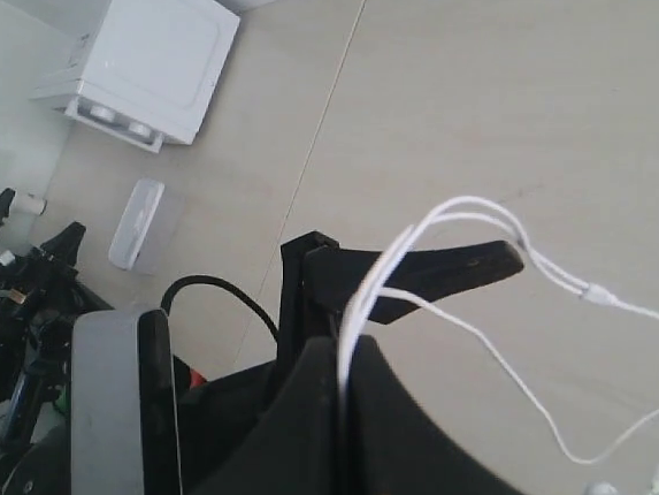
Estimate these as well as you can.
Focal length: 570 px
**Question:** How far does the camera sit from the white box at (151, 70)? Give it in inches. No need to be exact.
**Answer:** Measured from the camera, the white box at (151, 70) is 43in away.

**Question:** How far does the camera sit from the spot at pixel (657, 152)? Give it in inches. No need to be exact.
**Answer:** Measured from the camera, the spot at pixel (657, 152) is 20in away.

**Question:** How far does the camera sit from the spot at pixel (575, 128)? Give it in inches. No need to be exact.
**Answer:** Measured from the camera, the spot at pixel (575, 128) is 22in away.

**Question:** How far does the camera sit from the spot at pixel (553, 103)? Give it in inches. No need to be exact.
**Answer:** Measured from the camera, the spot at pixel (553, 103) is 23in away.

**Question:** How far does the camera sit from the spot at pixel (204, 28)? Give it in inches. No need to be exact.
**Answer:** Measured from the camera, the spot at pixel (204, 28) is 45in away.

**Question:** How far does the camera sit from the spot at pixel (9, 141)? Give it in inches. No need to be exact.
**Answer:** Measured from the camera, the spot at pixel (9, 141) is 74in away.

